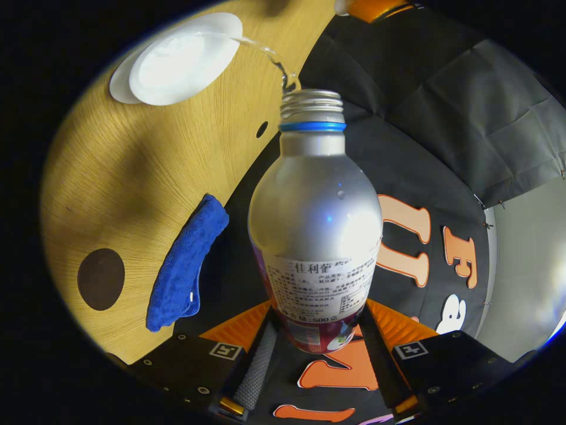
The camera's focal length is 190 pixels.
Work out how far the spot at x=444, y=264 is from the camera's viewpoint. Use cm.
49.7 cm
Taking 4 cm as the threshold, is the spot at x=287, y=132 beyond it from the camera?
yes
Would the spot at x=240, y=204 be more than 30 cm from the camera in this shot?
yes
